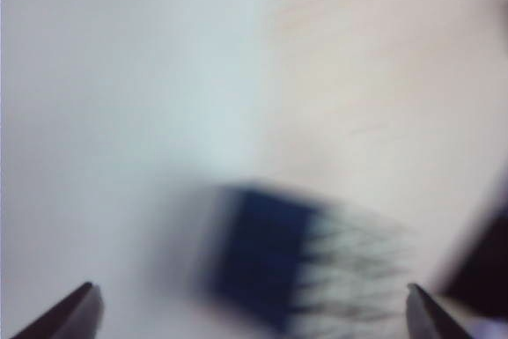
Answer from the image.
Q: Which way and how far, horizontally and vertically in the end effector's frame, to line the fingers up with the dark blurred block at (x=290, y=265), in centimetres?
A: Right 1.0 cm / down 3.0 cm
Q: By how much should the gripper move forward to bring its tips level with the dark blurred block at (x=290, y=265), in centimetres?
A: About 3.5 cm
